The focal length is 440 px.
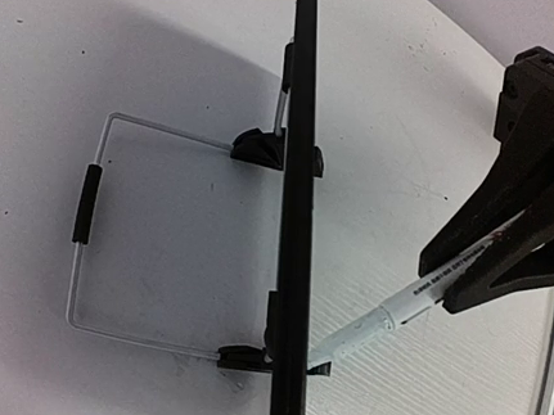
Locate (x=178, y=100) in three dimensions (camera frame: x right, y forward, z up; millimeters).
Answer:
(-79, 338, 85)

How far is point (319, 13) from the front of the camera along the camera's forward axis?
0.459 m

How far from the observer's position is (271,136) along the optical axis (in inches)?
13.00

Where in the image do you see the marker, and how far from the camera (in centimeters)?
[404, 306], 12.9 centimeters

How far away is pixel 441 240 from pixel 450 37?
1.745 feet

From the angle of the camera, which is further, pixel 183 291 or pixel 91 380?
pixel 183 291

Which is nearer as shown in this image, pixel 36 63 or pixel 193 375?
pixel 193 375

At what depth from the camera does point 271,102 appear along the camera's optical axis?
37.5 centimetres

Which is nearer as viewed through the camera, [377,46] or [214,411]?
[214,411]

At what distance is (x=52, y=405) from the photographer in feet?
0.710

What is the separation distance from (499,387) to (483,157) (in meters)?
0.259

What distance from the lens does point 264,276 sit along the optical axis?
11.99 inches

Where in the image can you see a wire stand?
[84, 229]

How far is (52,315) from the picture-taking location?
238 mm

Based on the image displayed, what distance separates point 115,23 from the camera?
34.7cm

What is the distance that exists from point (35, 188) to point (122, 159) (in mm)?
66

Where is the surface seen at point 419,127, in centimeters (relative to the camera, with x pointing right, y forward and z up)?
(15.0, 44.0, 8.4)

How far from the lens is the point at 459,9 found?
1.942 feet

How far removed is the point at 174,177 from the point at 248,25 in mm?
191
